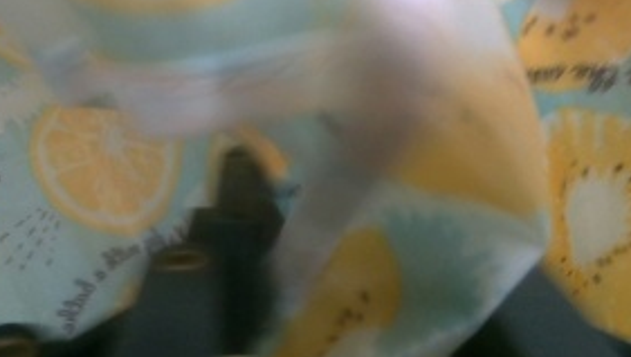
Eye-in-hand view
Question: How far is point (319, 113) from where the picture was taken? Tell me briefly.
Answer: In camera coordinates, point (319, 113) has a depth of 12 cm.

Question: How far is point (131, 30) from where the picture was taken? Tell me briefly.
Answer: The image puts point (131, 30) at a depth of 13 cm.

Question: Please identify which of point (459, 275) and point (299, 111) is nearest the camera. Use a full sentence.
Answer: Between point (459, 275) and point (299, 111), the one closer to the camera is point (459, 275).

